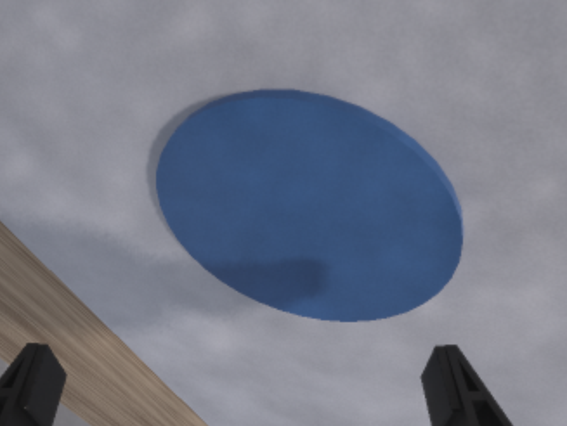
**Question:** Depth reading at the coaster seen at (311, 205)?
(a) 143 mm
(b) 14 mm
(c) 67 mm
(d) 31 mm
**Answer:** (a)

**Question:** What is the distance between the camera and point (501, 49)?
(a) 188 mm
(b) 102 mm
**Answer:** (b)

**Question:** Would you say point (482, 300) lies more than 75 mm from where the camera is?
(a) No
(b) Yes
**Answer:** (b)

